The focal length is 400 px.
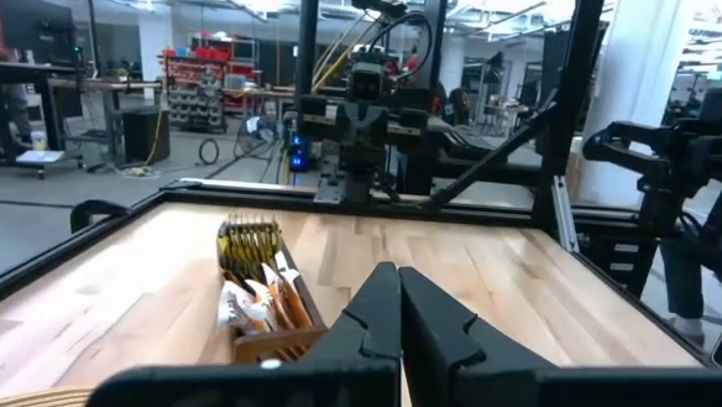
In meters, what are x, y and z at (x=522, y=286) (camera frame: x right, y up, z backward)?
(0.188, -0.097, -0.461)

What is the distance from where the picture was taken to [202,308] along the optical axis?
364 mm

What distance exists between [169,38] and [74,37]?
886mm

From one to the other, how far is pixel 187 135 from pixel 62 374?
442.3cm

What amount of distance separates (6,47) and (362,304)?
411.8 centimetres

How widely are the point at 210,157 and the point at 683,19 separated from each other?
12.369 feet

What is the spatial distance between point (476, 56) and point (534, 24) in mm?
588

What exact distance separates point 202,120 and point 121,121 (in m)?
0.933

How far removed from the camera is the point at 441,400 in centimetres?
6.5

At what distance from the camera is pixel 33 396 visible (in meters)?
0.264

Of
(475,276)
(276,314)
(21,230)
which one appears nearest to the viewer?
(276,314)

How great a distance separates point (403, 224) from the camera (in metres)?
0.612

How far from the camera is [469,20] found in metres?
3.846

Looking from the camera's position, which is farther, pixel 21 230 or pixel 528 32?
pixel 528 32

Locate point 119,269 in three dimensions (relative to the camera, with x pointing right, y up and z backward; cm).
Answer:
(-25.2, -6.8, -41.6)

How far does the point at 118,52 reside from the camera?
416.0 cm

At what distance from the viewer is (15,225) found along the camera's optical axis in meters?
2.210

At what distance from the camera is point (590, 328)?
15.39 inches

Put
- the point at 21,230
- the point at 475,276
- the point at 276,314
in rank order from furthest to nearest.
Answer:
the point at 21,230 > the point at 475,276 > the point at 276,314

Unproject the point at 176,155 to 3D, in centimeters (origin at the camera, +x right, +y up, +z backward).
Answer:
(-170.1, 44.3, -370.5)

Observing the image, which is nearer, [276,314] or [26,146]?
[276,314]

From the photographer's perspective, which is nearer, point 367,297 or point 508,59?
point 367,297

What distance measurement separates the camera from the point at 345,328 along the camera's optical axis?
6.9cm
